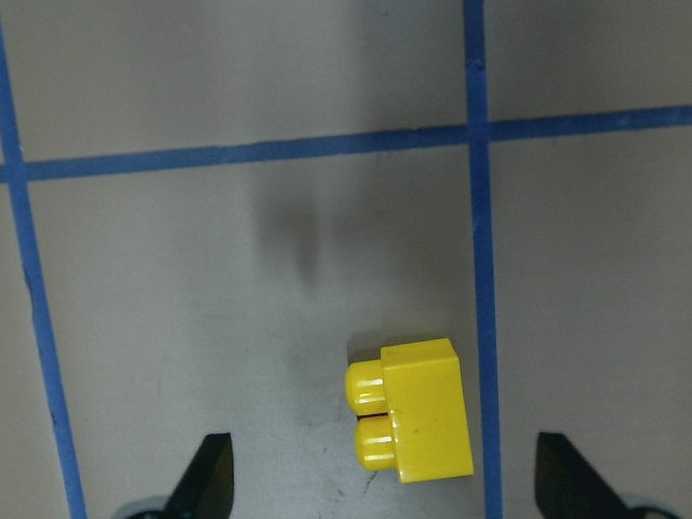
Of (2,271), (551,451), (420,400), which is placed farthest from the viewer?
(2,271)

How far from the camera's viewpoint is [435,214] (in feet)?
0.844

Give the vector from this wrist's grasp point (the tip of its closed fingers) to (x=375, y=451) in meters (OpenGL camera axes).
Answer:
(0.001, -0.038, -0.093)

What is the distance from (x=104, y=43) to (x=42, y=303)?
13.8 cm

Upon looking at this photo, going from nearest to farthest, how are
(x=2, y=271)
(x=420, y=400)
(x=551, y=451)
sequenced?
1. (x=551, y=451)
2. (x=420, y=400)
3. (x=2, y=271)

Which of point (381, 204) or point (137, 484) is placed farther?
point (137, 484)

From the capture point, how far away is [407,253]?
0.857 ft

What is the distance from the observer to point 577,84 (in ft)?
0.807

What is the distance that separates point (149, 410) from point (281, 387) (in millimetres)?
75

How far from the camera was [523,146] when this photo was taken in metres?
0.251

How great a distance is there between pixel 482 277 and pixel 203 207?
14.9 centimetres

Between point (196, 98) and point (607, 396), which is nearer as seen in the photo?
point (196, 98)

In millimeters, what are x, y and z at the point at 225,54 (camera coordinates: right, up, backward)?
(-60, 101, -245)

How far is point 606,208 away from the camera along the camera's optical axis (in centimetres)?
25.5

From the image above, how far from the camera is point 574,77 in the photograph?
0.806 ft

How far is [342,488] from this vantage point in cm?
28.4

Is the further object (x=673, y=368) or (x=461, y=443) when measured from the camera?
(x=673, y=368)

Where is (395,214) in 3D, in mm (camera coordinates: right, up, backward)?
(24, 24, -258)

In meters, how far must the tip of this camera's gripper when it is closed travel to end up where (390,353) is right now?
0.098

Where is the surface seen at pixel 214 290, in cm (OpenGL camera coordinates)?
(-7.1, -1.5, -26.6)

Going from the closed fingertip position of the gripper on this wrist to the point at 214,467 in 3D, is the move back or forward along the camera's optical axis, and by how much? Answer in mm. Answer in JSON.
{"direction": "back", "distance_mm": 34}

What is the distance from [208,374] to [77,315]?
3.02 inches

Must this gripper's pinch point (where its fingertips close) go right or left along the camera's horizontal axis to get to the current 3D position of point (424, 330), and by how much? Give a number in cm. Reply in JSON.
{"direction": "right", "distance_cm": 2.8}

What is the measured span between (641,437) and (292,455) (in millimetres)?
193

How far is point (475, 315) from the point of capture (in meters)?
0.266

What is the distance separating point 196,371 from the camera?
27.4cm

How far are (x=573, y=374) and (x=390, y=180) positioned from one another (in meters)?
0.144
